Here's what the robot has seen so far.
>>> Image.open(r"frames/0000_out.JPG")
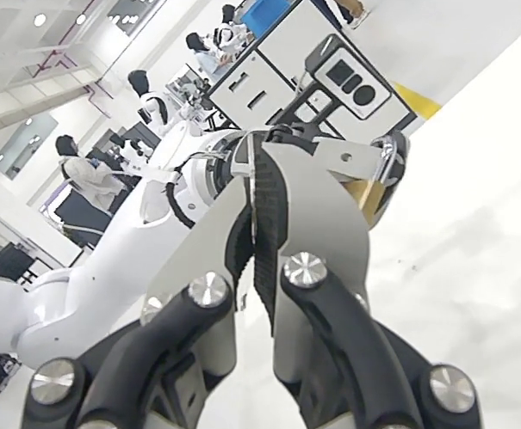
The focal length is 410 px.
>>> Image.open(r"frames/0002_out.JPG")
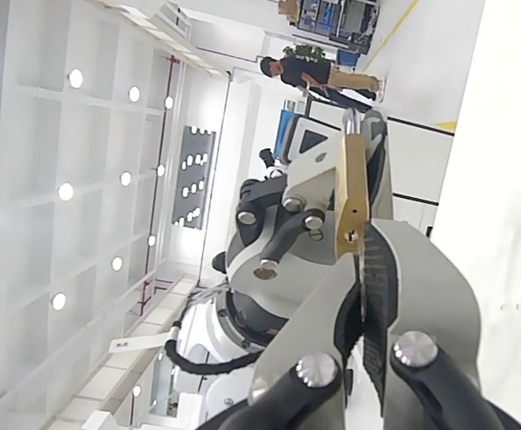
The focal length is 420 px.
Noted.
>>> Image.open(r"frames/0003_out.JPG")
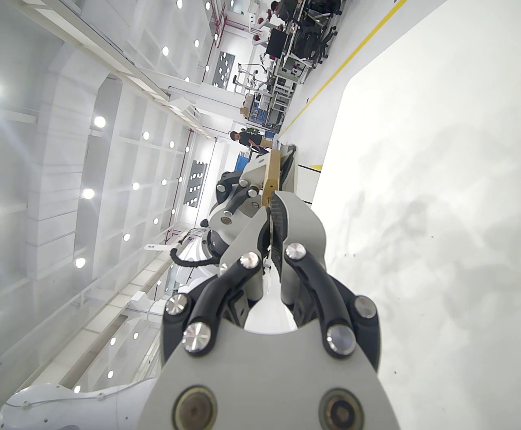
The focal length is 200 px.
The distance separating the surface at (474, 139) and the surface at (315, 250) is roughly 19 cm.
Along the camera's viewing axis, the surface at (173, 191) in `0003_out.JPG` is 630 cm out.
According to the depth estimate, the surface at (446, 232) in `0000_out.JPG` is 41 cm from the camera.
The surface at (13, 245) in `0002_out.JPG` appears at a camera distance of 469 cm.
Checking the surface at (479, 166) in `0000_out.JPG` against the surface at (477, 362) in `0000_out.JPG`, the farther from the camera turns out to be the surface at (479, 166) in `0000_out.JPG`.
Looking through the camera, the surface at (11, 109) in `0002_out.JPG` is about 441 cm away.
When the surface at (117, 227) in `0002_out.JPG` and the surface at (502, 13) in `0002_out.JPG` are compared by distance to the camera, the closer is the surface at (502, 13) in `0002_out.JPG`.
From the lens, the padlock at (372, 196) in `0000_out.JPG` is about 21 cm away.
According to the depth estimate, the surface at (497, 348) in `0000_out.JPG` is 29 cm from the camera.
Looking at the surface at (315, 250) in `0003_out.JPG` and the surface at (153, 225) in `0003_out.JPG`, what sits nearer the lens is the surface at (315, 250) in `0003_out.JPG`.
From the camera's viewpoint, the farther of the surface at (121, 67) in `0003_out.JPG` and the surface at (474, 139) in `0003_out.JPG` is the surface at (121, 67) in `0003_out.JPG`.
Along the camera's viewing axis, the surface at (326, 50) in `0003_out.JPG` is 368 cm out.
